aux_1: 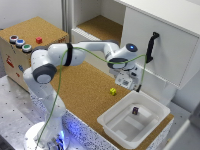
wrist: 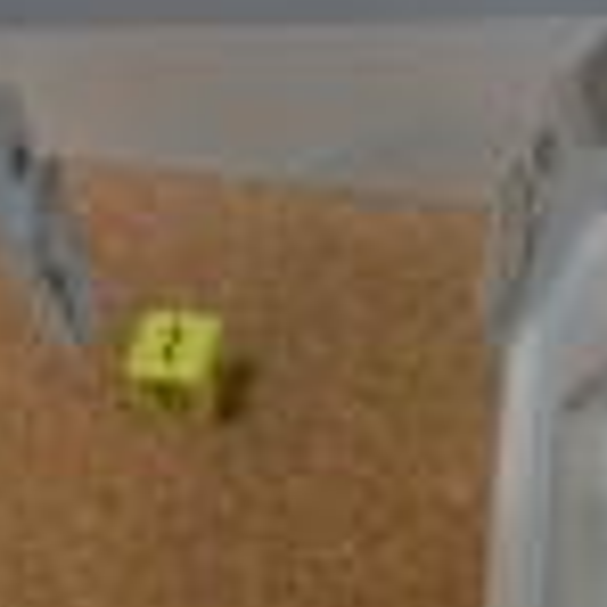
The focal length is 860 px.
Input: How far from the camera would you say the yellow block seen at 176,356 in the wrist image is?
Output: 0.368 metres.
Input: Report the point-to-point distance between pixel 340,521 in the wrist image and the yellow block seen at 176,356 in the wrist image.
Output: 0.097 metres.
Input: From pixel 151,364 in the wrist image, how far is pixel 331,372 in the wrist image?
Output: 0.086 metres.
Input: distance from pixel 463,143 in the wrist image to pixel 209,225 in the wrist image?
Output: 0.142 metres.
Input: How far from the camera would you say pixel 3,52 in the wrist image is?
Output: 0.489 metres.
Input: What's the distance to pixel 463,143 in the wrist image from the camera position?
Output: 0.458 metres.
